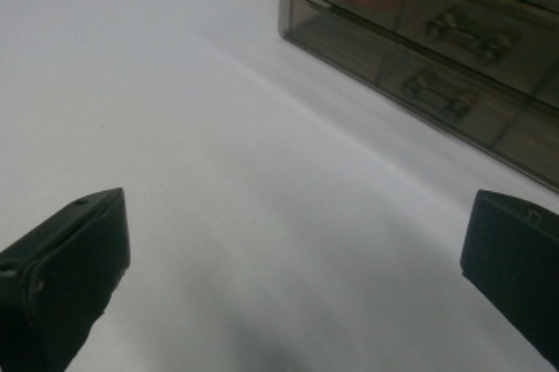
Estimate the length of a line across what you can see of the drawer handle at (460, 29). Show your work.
Physical size ~ 3.5 cm
Opposite edges: (435, 17), (507, 52)
Size in pixels = sqrt((507 - 435)**2 + (52 - 17)**2) = 80 px
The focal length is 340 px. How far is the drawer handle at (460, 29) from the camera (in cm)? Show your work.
Depth = focal length * physical size / size in pixels = 340 * 3.5 / 80 = 14.9 cm
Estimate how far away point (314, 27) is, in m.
0.219
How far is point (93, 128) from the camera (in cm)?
20.1
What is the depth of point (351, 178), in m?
0.175
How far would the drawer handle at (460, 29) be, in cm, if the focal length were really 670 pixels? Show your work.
Depth = focal length * physical size / size in pixels = 670 * 3.5 / 80 = 29.3 cm
